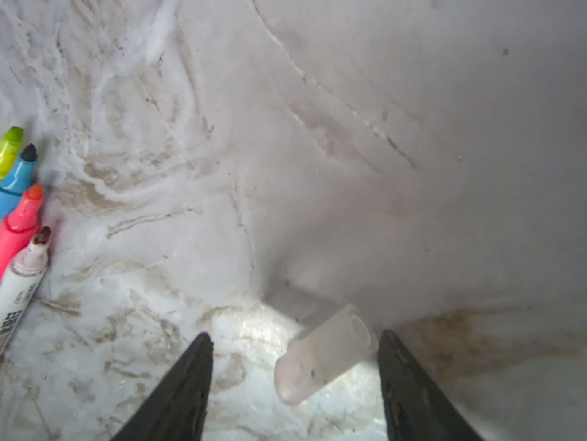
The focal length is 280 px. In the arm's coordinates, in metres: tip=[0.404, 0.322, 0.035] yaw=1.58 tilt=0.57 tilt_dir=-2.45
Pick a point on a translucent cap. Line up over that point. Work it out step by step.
Translucent cap: at (323, 355)
Going straight down, the gripper lands at: (304, 328)
Error right in the image ~ 0.009 m
Error up in the image ~ -0.005 m
Image right, in the arm's axes = (cos(yaw), sin(yaw)) = (cos(1.58), sin(1.58)) = (-0.009, 1.000)
Image up, in the arm's axes = (-sin(yaw), cos(yaw)) = (-1.000, -0.009)
Move = error right * image right + error up * image up = 0.009 * (-0.009, 1.000) + (-0.005) * (-1.000, -0.009) = (0.005, 0.009) m
New position = tip + move = (0.404, 0.322) + (0.005, 0.009) = (0.409, 0.331) m
Distance to move = sqrt(0.005**2 + 0.009**2) = 0.010 m
Lined up before moving (within 0.02 m)? 0.010 < 0.02, so yes
